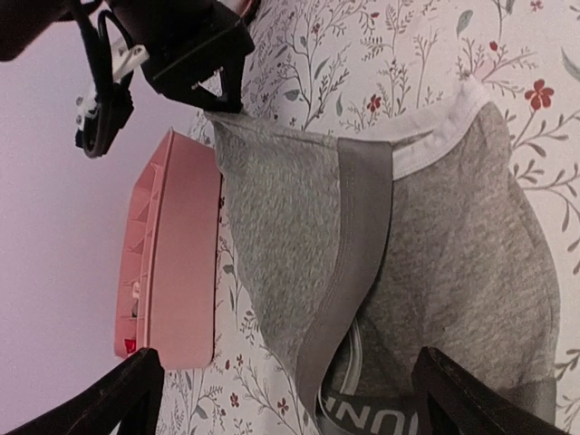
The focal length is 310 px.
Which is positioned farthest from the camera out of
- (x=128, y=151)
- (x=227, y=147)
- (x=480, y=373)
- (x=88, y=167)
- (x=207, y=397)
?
(x=128, y=151)

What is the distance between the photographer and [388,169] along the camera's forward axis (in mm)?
180

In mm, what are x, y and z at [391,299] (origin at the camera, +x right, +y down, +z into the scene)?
(61, 50, 169)

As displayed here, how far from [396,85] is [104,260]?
53.1 centimetres

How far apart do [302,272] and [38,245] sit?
492 mm

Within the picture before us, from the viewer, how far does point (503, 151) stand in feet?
0.381

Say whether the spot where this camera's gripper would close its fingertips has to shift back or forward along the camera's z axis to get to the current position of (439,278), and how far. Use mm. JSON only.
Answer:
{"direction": "forward", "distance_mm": 44}

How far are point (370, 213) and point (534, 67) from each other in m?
0.134

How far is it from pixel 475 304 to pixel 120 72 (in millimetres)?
237

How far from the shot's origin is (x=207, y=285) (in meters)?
0.341

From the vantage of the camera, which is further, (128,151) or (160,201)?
(128,151)

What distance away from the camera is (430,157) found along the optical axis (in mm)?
166

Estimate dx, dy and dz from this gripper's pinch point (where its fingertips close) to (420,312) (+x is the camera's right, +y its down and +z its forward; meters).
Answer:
(0.069, -0.001, 0.051)

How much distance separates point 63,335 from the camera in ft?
1.378

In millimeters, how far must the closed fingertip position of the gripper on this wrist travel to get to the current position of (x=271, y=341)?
106

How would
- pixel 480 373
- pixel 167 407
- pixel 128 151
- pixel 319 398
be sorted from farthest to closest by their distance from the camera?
pixel 128 151 → pixel 167 407 → pixel 319 398 → pixel 480 373

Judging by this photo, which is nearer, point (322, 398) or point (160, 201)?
point (322, 398)

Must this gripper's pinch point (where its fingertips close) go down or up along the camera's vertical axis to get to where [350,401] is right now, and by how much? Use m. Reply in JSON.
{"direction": "down", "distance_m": 0.056}

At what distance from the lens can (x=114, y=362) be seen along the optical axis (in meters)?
0.469

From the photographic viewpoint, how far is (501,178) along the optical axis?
11.7 centimetres

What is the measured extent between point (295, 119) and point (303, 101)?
0.020 meters

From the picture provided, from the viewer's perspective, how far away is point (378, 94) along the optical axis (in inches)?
8.53

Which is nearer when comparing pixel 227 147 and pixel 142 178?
pixel 227 147

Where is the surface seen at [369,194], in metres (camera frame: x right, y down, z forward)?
(0.048, -0.011, 0.178)

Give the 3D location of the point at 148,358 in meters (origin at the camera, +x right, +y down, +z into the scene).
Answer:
(-0.045, 0.047, 0.086)

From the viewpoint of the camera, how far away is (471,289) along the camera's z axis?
128 millimetres

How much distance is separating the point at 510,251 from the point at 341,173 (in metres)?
0.105
